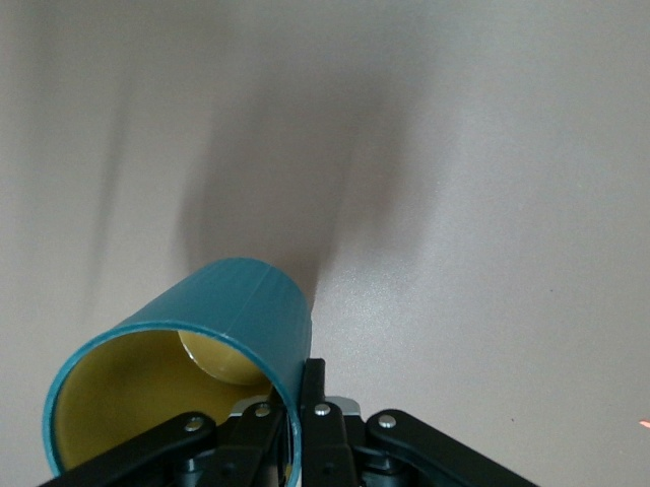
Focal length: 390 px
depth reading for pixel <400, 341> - 23.4 cm
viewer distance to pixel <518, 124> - 20.7 cm
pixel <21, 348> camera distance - 24.9 cm
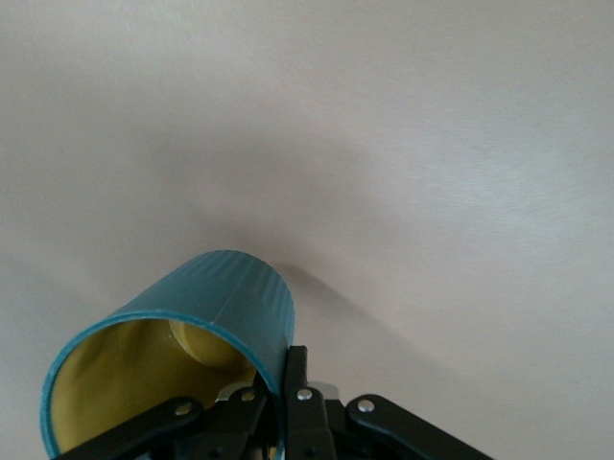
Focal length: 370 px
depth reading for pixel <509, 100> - 21.0 cm
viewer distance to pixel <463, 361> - 24.3 cm
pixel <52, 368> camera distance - 11.9 cm
